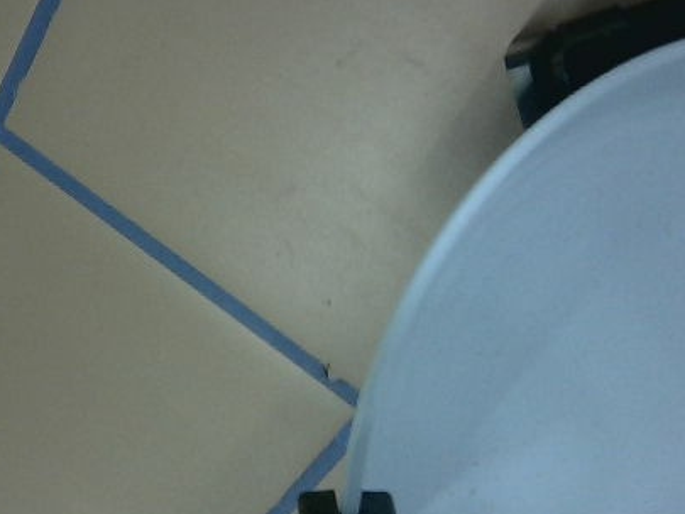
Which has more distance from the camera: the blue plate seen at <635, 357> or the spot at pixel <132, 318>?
spot at pixel <132, 318>
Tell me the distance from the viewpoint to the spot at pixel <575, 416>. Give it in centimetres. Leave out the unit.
21.3
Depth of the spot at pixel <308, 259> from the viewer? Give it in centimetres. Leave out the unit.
41.6
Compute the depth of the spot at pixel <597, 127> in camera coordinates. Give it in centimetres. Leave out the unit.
18.3
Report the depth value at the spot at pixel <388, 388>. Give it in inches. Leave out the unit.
7.2
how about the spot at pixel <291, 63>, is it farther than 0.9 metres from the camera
Nope
